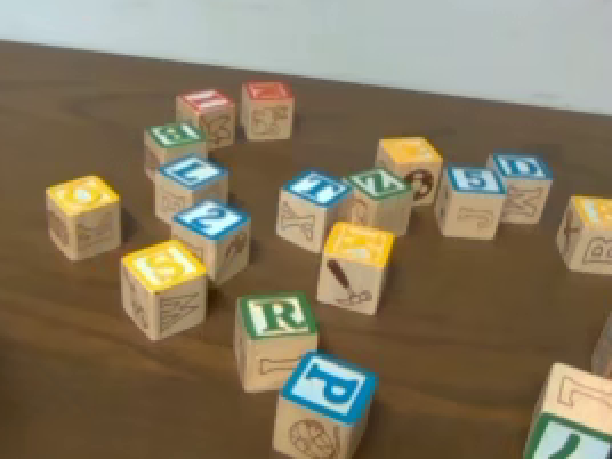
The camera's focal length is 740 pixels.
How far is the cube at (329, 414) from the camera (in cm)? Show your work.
Real span ≈ 3.2 cm
Opposite edges: (282, 395), (365, 428)
Apparent span = √((365 − 282)² + (428 − 395)²) = 89 px
Distance from the camera = focal length × real span ÷ apparent span = 740 × 3.2 ÷ 89 = 26.6 cm
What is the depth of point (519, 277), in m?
0.397
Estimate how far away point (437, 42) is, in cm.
57.2
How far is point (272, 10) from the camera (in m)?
0.583
